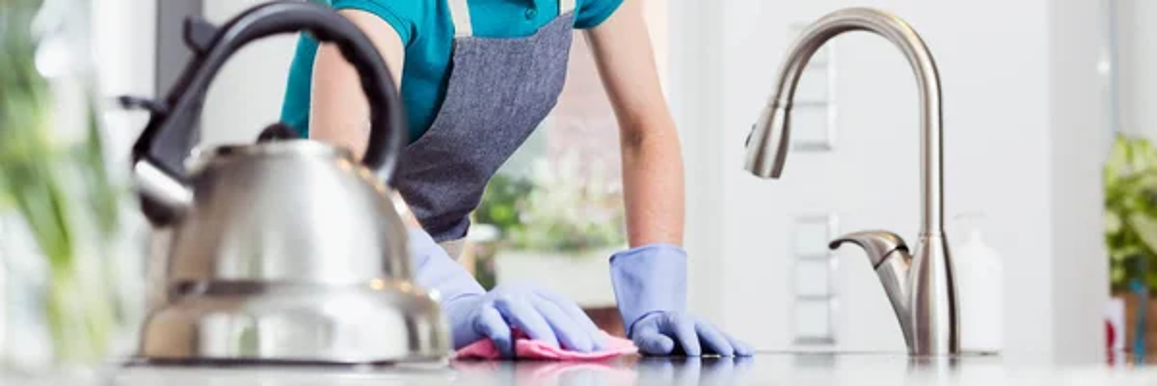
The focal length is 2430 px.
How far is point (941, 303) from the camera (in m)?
3.153
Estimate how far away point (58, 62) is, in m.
1.670
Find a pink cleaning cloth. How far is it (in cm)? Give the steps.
Pixel: (546, 350)
Endpoints: (457, 352), (637, 350)
Span in the image = sqrt((637 - 457)^2 + (352 - 350)^2) = 180 px
Real span ≈ 19.6 cm
Distance = focal length * real span / span in the image = 2430 * 19.6 / 180 = 264.6 cm
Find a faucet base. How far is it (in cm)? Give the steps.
Pixel: (934, 300)
Endpoints: (930, 234), (934, 354)
Span in the image = sqrt((934 - 930)^2 + (354 - 234)^2) = 120 px
Real span ≈ 15.5 cm
Distance = focal length * real span / span in the image = 2430 * 15.5 / 120 = 313.9 cm
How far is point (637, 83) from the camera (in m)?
3.547
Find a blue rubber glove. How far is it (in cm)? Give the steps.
Pixel: (500, 305)
Endpoints: (415, 273), (602, 348)
Span in the image = sqrt((602 - 415)^2 + (348 - 273)^2) = 201 px
Real span ≈ 22.3 cm
Distance = focal length * real span / span in the image = 2430 * 22.3 / 201 = 269.6 cm
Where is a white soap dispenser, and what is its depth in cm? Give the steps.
Pixel: (978, 288)
Endpoints: (970, 213), (986, 352)
Span in the image = sqrt((986 - 970)^2 + (352 - 213)^2) = 140 px
Real span ≈ 19.2 cm
Distance = focal length * real span / span in the image = 2430 * 19.2 / 140 = 333.3 cm
